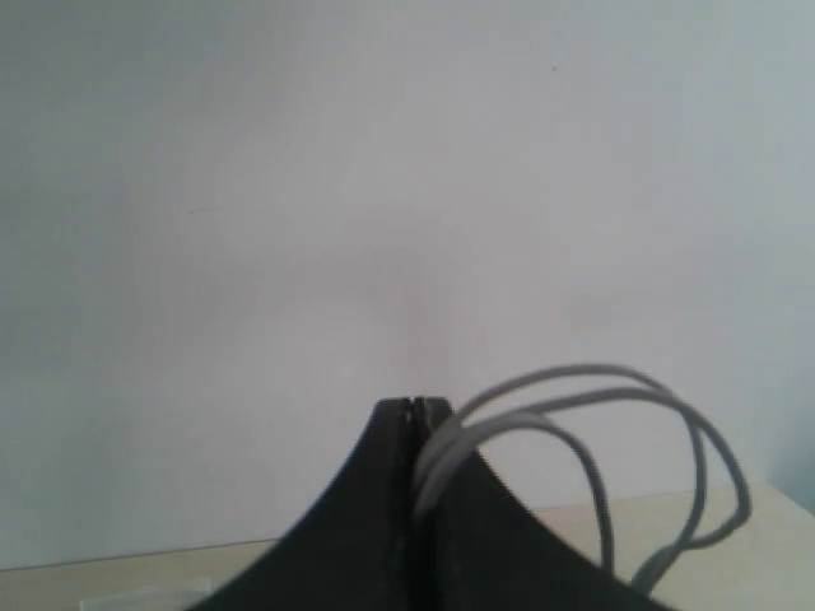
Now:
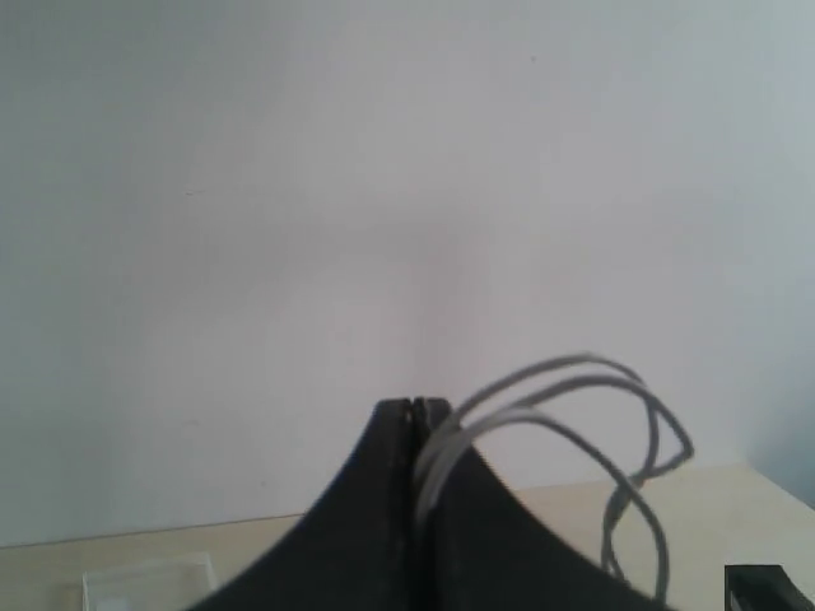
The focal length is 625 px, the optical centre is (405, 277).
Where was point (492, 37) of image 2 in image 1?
[507, 46]
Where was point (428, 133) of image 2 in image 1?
[439, 146]
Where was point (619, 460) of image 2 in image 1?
[635, 479]
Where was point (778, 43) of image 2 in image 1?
[810, 51]
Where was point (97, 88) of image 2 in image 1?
[92, 103]
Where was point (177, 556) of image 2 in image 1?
[177, 581]
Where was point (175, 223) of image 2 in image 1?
[174, 241]
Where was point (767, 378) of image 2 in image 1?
[790, 396]
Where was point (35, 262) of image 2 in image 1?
[29, 283]
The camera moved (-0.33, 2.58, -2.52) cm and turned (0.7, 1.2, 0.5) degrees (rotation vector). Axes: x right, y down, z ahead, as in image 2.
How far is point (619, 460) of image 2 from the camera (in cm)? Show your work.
Match in image 1: (635, 479)
Lens distortion: small
Corrected for the turn = (635, 479) rotated by (-0.7, -1.2, -0.5) degrees = (623, 484)
Disparity in y = 484 − 460 = 24 px
Pixels from centre = 484 − 277 = 207 px
Depth = (focal length × move down − pixels from centre × move ahead) / disparity = (625 × 2.58 − 207 × (-2.52)) / 24 = (1612.5 − (-521.64)) / 24 = 2134.14 / 24 = 88.9 cm
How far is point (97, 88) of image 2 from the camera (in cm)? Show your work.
Match in image 1: (92, 103)
Lens distortion: small
Corrected for the turn = (92, 103) rotated by (-0.7, -1.2, -0.5) degrees = (75, 112)
Disparity in y = 112 − 88 = 24 px
Pixels from centre = 112 − 277 = -165 px
Depth = (focal length × move down − pixels from centre × move ahead) / disparity = (625 × 2.58 − (-165) × (-2.52)) / 24 = (1612.5 − 415.8) / 24 = 1196.7 / 24 = 49.9 cm
